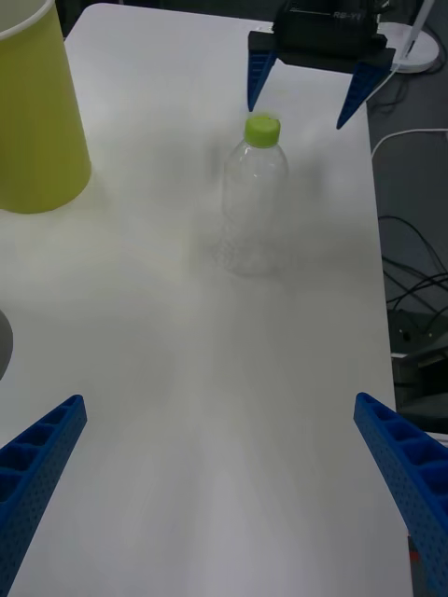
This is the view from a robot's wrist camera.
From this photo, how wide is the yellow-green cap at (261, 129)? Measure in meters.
0.028
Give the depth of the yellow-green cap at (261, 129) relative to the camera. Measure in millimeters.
296
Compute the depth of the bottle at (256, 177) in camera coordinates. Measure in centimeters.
32.4
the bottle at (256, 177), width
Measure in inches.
2.3
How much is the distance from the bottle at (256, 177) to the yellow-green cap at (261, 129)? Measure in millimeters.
41
